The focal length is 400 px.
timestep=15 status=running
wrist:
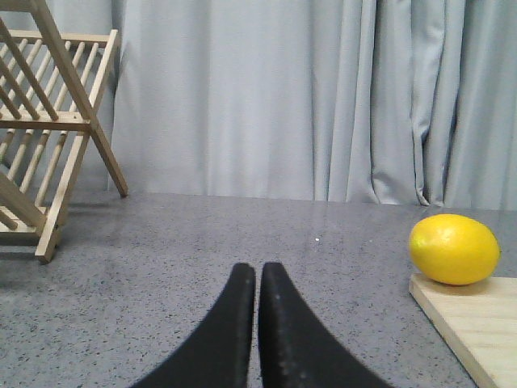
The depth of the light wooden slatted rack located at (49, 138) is 22.5 inches.
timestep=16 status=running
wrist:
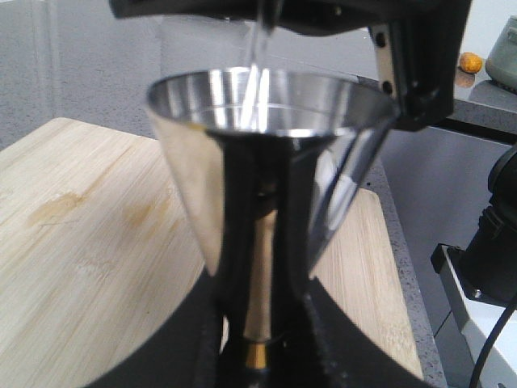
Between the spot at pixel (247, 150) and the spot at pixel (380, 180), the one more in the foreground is the spot at pixel (247, 150).
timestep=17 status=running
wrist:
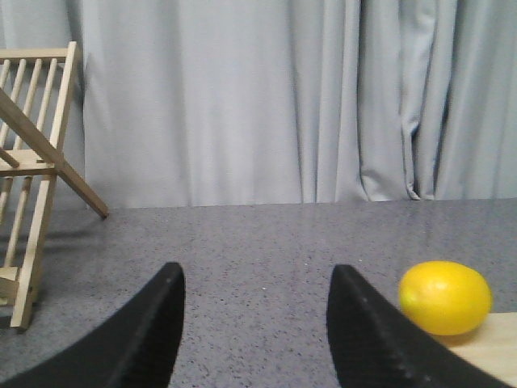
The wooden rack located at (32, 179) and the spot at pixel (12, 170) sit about 1.4 inches from each other.
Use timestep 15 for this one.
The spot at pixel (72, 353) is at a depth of 11.4 inches.
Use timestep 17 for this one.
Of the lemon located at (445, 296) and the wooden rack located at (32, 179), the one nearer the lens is the lemon.
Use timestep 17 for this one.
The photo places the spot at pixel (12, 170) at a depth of 18.5 inches.
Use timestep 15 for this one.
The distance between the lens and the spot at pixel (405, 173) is 28.0 inches.
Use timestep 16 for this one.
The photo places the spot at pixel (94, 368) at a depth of 6.5 inches.
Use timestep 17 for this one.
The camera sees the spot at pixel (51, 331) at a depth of 16.3 inches.
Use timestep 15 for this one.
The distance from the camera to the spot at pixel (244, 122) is 28.7 inches.
